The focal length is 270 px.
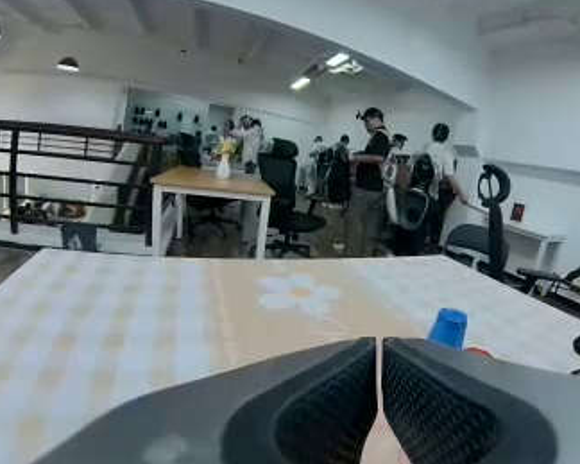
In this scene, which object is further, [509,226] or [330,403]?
[509,226]

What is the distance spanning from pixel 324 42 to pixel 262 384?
2662 millimetres

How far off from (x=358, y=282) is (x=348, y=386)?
1.892ft

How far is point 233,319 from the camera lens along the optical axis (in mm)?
451

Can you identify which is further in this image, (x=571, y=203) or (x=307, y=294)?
(x=571, y=203)

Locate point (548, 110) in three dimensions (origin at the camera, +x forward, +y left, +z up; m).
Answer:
(1.833, -2.676, 1.311)

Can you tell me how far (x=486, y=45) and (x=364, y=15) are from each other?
188.2cm

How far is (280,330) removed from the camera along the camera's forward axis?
1.427 ft

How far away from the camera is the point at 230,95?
4735 millimetres

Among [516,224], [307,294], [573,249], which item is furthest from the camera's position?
[516,224]

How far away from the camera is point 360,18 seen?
2.008m

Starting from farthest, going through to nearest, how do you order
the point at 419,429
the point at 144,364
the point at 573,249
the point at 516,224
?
the point at 516,224 → the point at 573,249 → the point at 144,364 → the point at 419,429

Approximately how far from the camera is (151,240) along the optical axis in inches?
85.02

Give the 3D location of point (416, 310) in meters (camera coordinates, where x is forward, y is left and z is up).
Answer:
(0.512, -0.254, -0.171)

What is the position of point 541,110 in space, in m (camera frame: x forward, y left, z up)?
(1.912, -2.649, 1.336)

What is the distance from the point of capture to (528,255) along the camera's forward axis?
2.124 meters

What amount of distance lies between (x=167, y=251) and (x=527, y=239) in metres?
3.518

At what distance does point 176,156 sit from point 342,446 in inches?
115.31

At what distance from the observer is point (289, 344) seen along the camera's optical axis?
40.3 centimetres

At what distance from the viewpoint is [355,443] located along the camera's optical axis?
0.273 feet

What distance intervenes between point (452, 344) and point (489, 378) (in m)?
0.363

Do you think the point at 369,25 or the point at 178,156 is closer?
the point at 369,25

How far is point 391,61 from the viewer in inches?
86.54
